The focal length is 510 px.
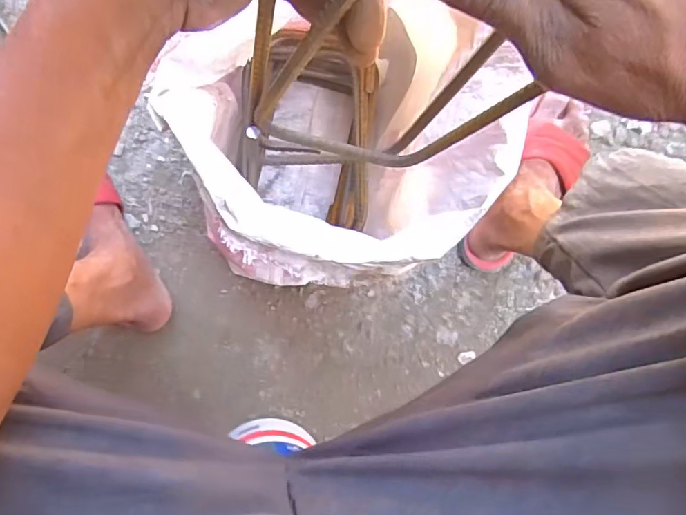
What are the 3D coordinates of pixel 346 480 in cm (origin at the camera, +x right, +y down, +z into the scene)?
(0.2, 15.5, 35.2)

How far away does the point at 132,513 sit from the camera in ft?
1.012

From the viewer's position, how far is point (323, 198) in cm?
73.1

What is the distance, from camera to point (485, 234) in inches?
28.35

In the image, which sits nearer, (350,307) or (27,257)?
(27,257)

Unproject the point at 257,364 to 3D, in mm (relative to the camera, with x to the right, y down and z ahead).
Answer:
(-123, 153, 717)

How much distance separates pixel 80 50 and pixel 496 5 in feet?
0.532

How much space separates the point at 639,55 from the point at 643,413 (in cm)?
20.2

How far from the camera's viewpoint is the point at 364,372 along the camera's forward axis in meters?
0.753

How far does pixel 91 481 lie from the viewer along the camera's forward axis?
0.306m

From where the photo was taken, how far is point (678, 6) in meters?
0.177

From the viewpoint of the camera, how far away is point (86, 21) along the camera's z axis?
0.195 m

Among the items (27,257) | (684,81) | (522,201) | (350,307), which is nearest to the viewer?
(684,81)

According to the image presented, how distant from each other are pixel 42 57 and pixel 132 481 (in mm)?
251

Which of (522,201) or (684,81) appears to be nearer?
(684,81)

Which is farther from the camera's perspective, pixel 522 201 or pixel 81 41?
pixel 522 201

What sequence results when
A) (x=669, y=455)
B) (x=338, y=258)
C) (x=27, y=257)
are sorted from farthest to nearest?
(x=338, y=258), (x=669, y=455), (x=27, y=257)

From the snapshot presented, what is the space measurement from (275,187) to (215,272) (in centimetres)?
14.6

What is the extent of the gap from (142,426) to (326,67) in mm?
497

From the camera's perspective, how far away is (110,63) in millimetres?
209

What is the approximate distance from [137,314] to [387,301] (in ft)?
1.162

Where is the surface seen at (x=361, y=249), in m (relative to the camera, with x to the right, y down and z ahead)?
(0.015, -0.006, 0.431)

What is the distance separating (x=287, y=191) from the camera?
723mm
